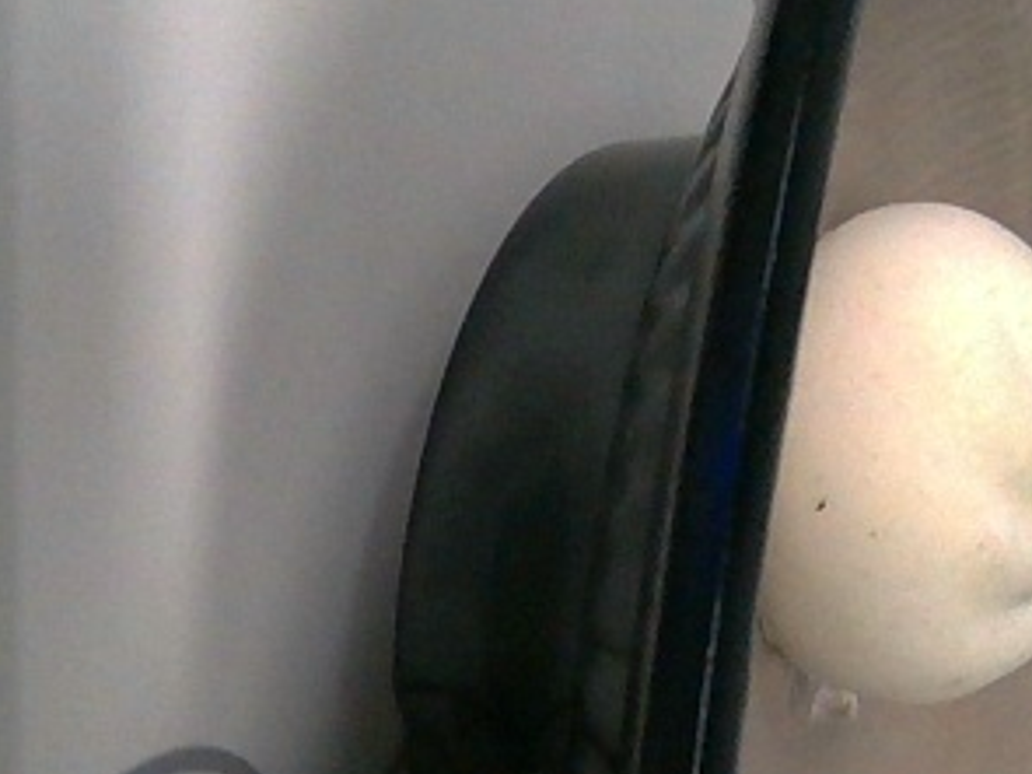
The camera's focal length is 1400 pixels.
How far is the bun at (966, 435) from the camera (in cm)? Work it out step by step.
True size: about 5.1 cm
Endpoints: (920, 702), (1003, 229)
Apparent size = sqrt((1003 - 920)^2 + (702 - 229)^2) = 480 px
Depth = focal length * true size / apparent size = 1400 * 5.1 / 480 = 14.9 cm
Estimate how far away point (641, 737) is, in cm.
7.4
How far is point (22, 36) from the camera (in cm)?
10.3
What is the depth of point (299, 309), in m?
0.14
